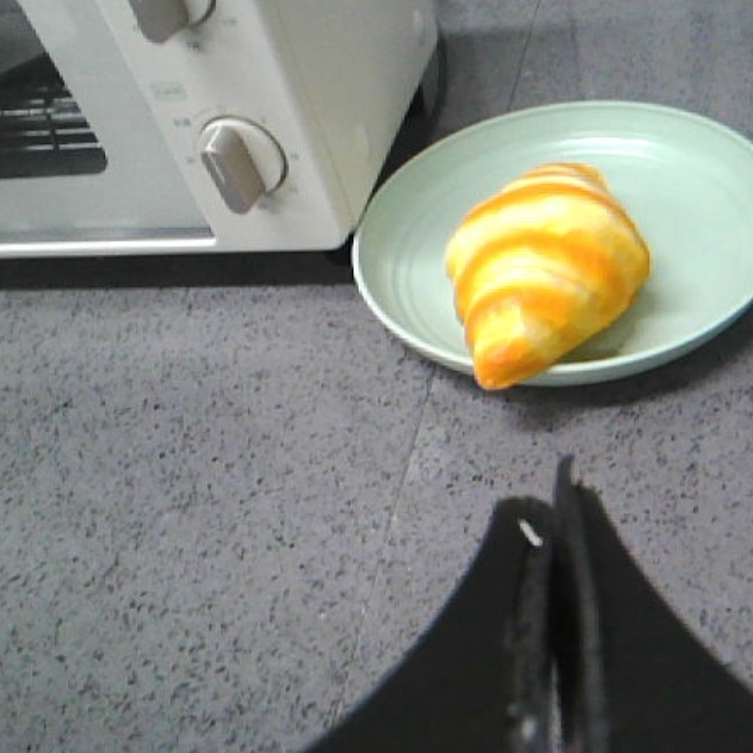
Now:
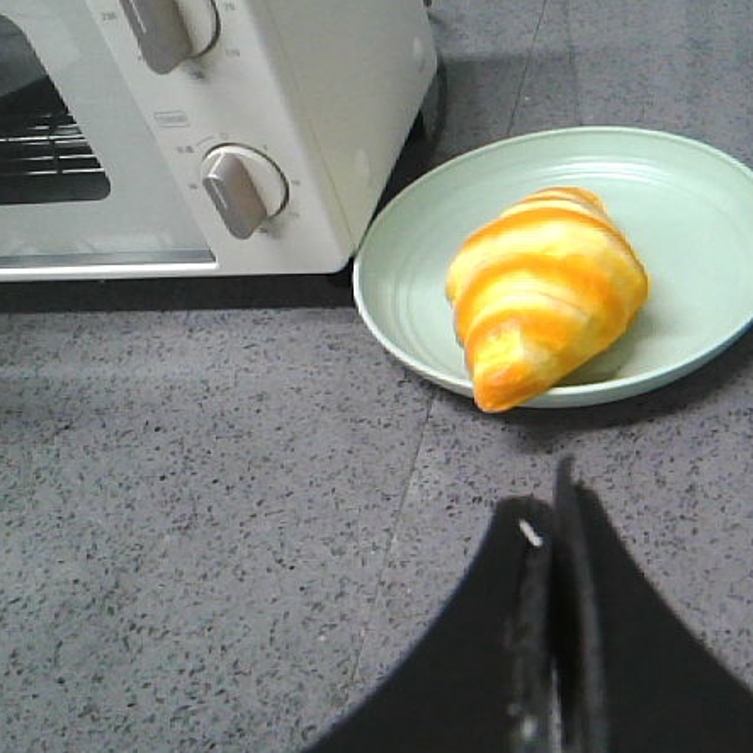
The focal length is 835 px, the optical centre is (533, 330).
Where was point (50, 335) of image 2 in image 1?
[47, 312]
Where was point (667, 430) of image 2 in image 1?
[668, 409]
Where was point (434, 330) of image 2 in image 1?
[434, 307]
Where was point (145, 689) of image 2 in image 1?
[145, 666]
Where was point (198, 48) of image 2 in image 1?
[194, 17]
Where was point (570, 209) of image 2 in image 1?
[571, 185]
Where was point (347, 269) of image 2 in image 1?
[346, 245]
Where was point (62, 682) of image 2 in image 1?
[62, 659]
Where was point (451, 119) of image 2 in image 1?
[451, 94]
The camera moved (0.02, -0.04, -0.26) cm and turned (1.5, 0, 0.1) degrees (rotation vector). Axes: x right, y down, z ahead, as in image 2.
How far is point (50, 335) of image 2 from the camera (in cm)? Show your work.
Match in image 1: (47, 312)
Lens distortion: small
With the camera's turn undone = (47, 312) rotated by (-1.5, 0, -0.1) degrees = (47, 335)
Parallax in x = 47 - 50 = -3 px, too small to triangulate
Depth by eye: about 42.3 cm
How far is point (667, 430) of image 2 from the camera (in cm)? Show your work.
Match in image 1: (668, 409)
Lens distortion: small
With the camera's turn undone = (668, 409) rotated by (-1.5, 0, -0.1) degrees = (669, 431)
Parallax in x = 669 - 667 = 2 px, too small to triangulate
Depth by eye: about 32.8 cm
